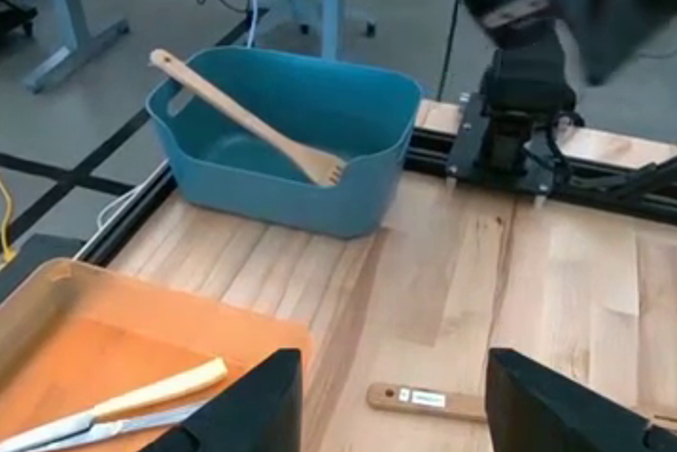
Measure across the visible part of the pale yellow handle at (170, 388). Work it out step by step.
Actual span ~ 11.0 cm
Endpoints: (96, 417), (226, 367)
Span in the image = sqrt((226 - 96)**2 + (417 - 367)**2) = 139 px
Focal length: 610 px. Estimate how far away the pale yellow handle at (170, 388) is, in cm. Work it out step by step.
Distance from the camera = focal length * actual span / span in the image = 610 * 11.0 / 139 = 48.3 cm
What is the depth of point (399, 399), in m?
0.519
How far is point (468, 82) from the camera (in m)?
2.778
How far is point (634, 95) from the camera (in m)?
2.754
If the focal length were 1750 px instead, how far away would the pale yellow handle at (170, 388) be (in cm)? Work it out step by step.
Distance from the camera = focal length * actual span / span in the image = 1750 * 11.0 / 139 = 138.5 cm
